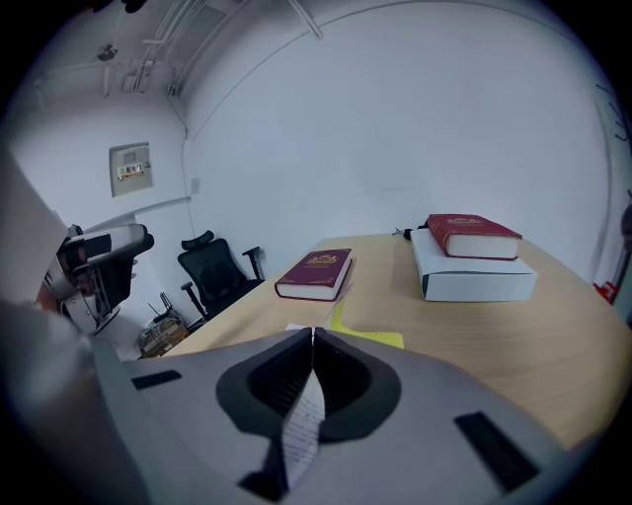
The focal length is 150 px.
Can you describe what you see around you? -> I'm looking over a light wooden table with two dark red hardcover books on it, one lying on the tabletop and the other on top of a white box. My gripper is in the foreground, with a piece of printed paper at its fingers. Behind the table are white walls, a black office chair and, on the left, some machinery.
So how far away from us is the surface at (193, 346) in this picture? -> 0.240 m
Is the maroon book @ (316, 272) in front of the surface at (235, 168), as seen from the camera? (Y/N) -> Y
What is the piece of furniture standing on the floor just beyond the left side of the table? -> It's a black office chair with a headrest and armrests.
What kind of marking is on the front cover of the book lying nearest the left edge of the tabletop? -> It has gold-coloured lettering on its cover.
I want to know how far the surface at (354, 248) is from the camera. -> 0.625 m
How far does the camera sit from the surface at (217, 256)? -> 1.326 m
